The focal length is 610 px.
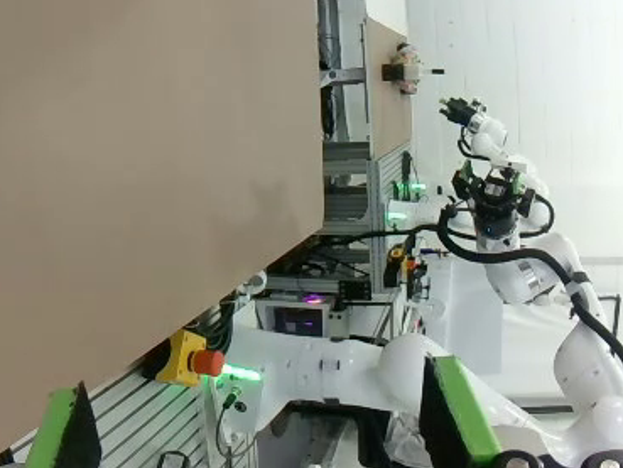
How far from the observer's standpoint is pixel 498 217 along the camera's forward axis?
42.25 inches

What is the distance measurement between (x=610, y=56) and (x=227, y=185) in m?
3.996

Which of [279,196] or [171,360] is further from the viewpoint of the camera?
[279,196]

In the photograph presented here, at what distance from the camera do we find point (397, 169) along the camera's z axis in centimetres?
306.9

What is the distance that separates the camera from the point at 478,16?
408.4 centimetres

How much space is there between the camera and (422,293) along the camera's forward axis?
3.014 metres

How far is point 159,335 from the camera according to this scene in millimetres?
611

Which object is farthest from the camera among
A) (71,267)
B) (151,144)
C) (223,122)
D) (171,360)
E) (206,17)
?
(171,360)

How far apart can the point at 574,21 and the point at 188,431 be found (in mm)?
4029

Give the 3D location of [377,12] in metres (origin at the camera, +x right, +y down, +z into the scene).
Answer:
(0.314, -0.998, 2.641)

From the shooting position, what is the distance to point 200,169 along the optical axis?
694mm

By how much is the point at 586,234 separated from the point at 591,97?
0.967 m

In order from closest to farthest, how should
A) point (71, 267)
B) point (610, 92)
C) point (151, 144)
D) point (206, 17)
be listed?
point (71, 267)
point (151, 144)
point (206, 17)
point (610, 92)

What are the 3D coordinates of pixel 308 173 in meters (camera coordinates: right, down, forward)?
(-0.005, -0.110, 1.098)

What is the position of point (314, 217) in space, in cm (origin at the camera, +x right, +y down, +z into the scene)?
(0.7, -3.2, 115.3)

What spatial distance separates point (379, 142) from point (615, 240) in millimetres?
2432

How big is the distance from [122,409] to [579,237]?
4.023 meters

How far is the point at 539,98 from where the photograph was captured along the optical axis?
4066mm

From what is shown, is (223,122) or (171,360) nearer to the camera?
(223,122)

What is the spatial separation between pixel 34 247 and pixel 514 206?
33.43 inches

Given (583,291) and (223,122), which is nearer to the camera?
(223,122)

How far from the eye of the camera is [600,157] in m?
4.009

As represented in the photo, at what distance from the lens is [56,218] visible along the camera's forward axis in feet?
1.480
